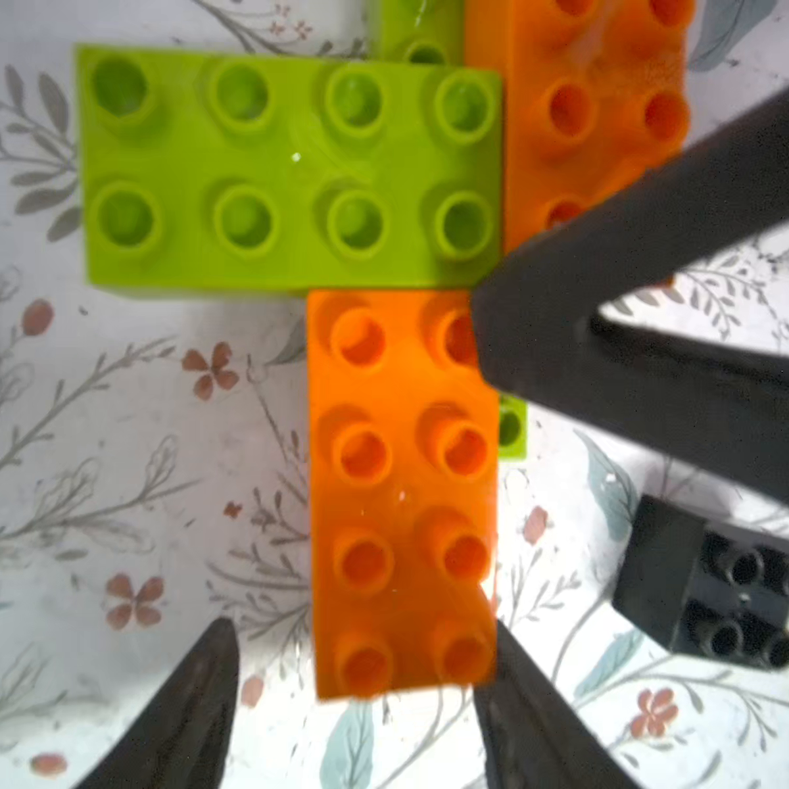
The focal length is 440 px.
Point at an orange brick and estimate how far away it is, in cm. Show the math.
Location: (587, 61)
Edges: (505, 125), (688, 125)
Size in pixels = 688 - 505 = 183 px
Actual size ≈ 2.8 cm
Depth = focal length * actual size / size in pixels = 440 * 2.8 / 183 = 6.7 cm
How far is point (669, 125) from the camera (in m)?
0.067
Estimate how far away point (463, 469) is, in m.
0.069
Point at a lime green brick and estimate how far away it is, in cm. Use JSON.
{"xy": [271, 173], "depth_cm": 6.4}
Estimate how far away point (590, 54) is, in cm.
6.7
